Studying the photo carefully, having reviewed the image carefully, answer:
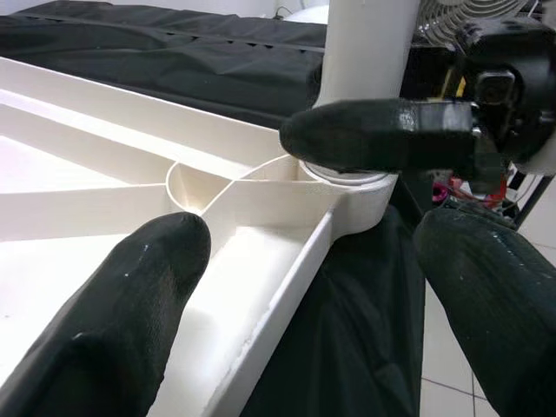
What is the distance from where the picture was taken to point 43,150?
25.5 cm

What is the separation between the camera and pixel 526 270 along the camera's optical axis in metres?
0.07

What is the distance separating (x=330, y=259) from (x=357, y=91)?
0.09 m

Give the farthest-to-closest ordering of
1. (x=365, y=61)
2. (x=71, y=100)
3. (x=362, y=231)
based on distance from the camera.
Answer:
1. (x=71, y=100)
2. (x=362, y=231)
3. (x=365, y=61)

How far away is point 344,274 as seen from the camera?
0.604 feet

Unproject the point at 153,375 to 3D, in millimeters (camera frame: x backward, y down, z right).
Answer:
(-66, 31, -25)

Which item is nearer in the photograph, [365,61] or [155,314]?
[155,314]

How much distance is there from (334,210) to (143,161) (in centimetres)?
12.2

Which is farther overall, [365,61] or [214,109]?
[214,109]

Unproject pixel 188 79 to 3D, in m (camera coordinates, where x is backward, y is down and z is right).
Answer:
(-0.360, -0.130, -0.100)

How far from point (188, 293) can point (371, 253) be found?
12.8 cm

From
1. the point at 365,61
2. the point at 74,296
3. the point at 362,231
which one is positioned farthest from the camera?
the point at 362,231

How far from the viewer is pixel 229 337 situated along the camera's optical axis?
152 millimetres

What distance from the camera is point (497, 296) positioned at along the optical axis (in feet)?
0.22

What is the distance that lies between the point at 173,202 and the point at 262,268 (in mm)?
57

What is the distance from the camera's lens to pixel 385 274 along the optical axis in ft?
0.62

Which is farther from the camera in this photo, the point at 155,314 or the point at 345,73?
the point at 345,73

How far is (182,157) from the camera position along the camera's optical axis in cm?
23.1

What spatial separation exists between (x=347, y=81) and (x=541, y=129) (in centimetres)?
8.1

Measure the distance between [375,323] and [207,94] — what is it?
0.26 meters

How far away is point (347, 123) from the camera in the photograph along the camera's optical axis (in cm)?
14.7

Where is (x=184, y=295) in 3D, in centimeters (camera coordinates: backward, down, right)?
(-8.5, 2.1, -2.5)

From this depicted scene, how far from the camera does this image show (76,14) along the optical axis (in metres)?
0.51
